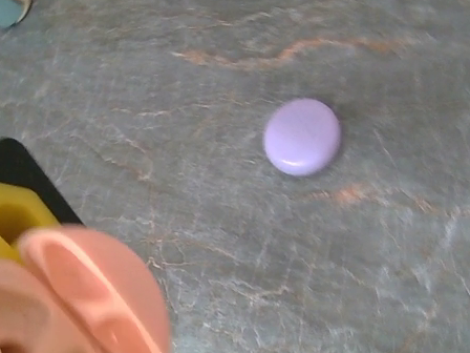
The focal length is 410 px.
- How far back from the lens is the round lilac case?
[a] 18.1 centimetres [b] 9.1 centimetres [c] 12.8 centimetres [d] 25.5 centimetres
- d
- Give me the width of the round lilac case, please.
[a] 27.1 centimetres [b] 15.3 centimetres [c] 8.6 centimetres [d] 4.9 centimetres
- d
